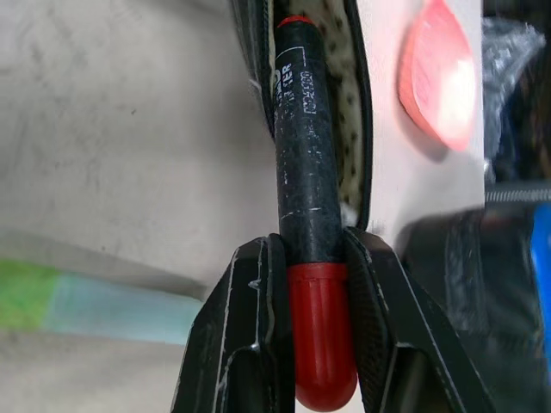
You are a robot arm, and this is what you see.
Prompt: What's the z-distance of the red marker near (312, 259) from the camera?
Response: The depth is 8.6 cm.

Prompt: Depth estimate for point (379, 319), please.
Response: Around 6.3 cm.

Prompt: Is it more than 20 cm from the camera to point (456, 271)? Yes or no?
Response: yes

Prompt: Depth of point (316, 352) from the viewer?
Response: 7.7 cm, roughly.

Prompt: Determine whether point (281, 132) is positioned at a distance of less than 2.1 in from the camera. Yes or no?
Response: no

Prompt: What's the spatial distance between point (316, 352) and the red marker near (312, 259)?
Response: Around 2.2 cm.

